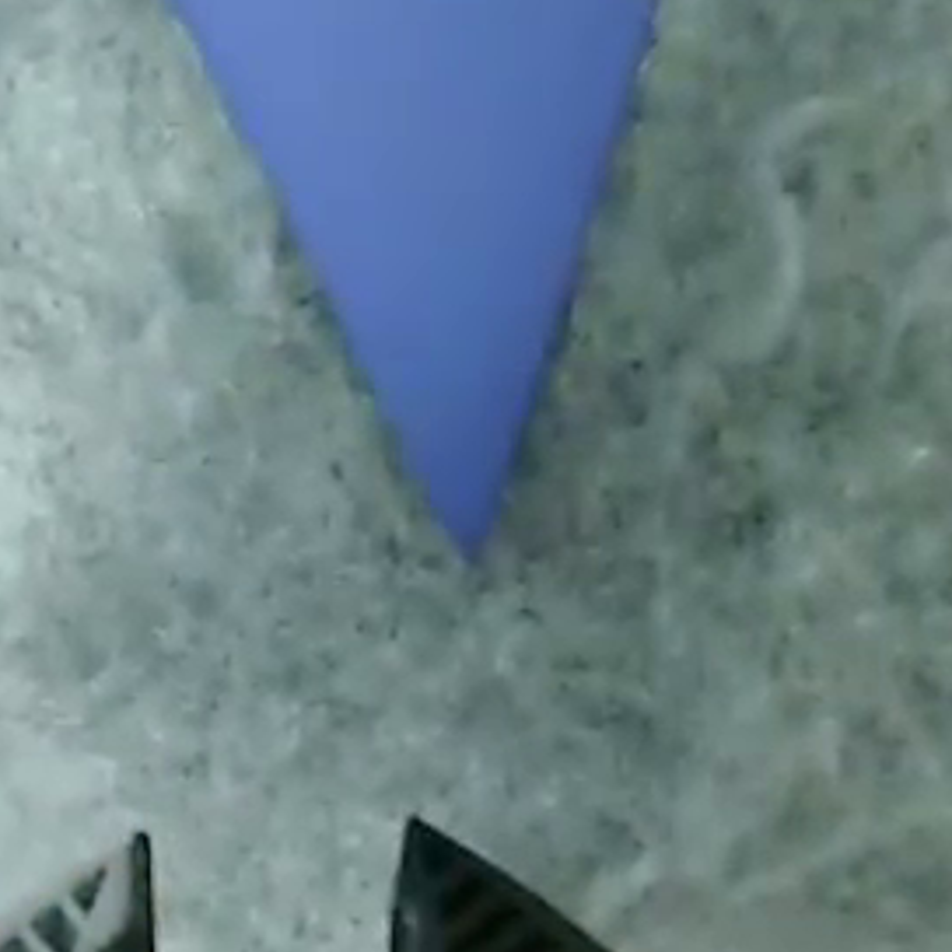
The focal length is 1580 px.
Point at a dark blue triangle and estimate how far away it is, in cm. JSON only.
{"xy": [411, 120], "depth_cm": 12.1}
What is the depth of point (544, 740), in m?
0.138
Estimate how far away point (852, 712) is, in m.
0.137
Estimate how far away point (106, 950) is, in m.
0.112
